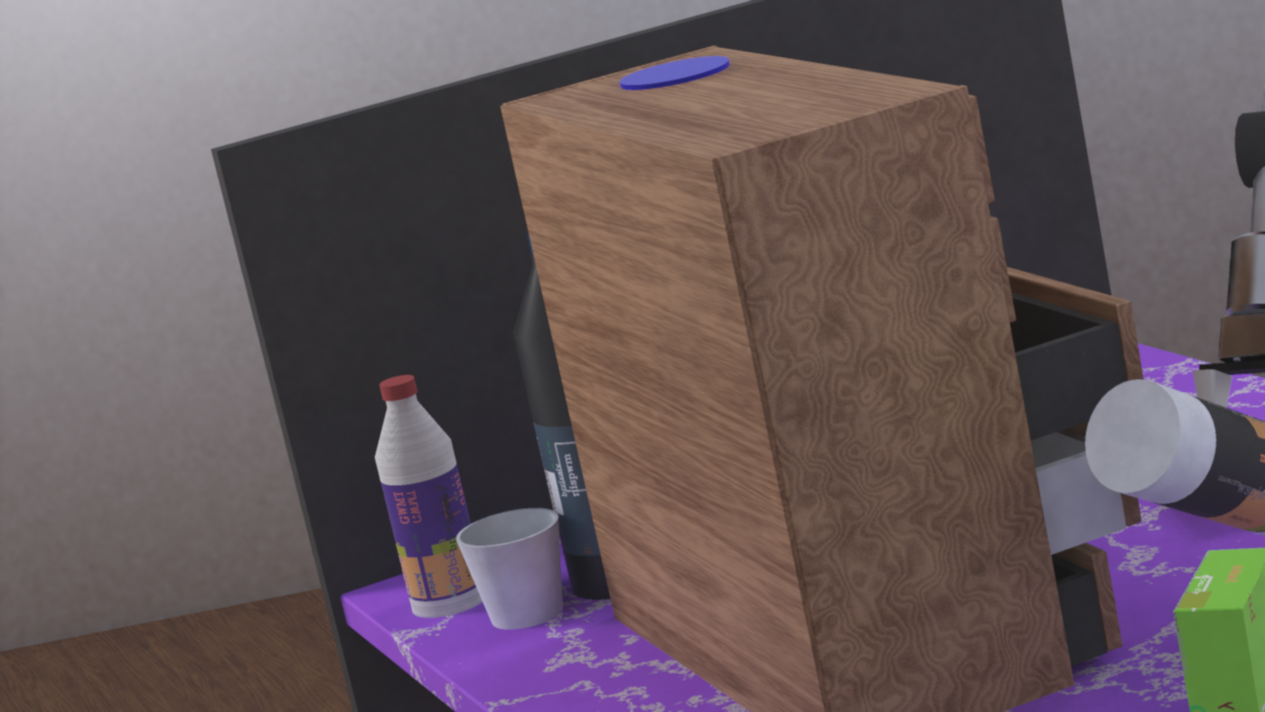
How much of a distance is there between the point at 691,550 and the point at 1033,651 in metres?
0.269

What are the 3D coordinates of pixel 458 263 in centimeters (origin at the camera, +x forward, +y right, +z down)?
(248.2, -15.6, -8.3)

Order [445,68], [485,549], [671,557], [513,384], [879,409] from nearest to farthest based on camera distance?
1. [879,409]
2. [671,557]
3. [485,549]
4. [513,384]
5. [445,68]

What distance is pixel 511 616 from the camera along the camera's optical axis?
7.554 feet

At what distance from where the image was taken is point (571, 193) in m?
2.073

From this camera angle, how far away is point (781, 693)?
196.2cm

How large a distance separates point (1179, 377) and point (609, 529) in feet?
2.140

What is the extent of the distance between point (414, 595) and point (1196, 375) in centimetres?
74.6

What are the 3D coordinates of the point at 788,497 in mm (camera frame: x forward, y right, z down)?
(1849, 104, 94)

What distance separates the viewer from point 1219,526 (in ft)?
7.212

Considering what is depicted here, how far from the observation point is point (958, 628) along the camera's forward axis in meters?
1.915

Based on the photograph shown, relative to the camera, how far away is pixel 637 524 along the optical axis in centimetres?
215.5

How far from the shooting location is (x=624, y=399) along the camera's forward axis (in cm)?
209.6

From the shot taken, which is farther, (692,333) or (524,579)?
(524,579)

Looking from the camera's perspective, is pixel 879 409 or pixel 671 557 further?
pixel 671 557

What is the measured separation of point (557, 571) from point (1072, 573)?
1.653 ft

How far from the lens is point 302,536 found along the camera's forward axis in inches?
208.76
